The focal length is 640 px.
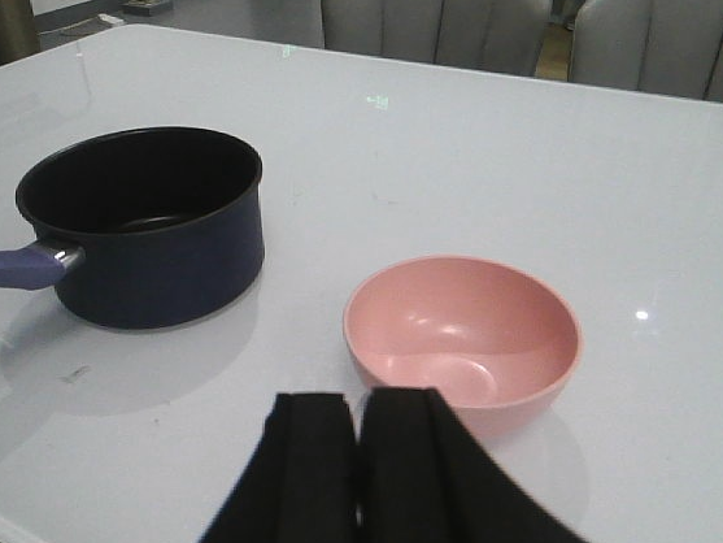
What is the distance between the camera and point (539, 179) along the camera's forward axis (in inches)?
25.07

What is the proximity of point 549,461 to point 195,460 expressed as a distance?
198 millimetres

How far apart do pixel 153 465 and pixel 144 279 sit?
12.3 centimetres

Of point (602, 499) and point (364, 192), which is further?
point (364, 192)

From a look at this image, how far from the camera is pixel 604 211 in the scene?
58.7cm

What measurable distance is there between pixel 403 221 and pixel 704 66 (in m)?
0.849

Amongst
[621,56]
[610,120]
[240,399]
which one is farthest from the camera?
[621,56]

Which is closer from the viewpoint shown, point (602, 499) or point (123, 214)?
point (602, 499)

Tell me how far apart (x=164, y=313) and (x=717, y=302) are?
15.70 inches

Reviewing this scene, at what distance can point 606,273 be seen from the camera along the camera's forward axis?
1.667 ft

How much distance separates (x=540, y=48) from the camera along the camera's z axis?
1181mm

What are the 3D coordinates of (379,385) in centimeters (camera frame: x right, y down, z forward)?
(1.0, 6.2, 34.8)

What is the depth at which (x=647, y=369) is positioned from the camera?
1.382 feet

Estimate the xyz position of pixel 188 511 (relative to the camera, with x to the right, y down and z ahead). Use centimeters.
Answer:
(-9.0, 12.5, 33.5)

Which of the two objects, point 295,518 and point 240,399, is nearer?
point 295,518

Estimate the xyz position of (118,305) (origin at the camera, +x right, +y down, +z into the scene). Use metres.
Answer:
(-0.166, 0.024, 0.434)

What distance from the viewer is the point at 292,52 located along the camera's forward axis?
0.981 m

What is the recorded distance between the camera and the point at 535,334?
399 mm

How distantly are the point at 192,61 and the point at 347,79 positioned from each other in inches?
9.66

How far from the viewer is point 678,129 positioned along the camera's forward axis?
0.736m

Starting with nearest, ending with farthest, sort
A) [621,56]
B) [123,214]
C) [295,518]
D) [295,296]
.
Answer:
[295,518] → [295,296] → [123,214] → [621,56]

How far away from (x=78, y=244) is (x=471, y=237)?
0.313 metres

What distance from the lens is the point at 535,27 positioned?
115.9 centimetres
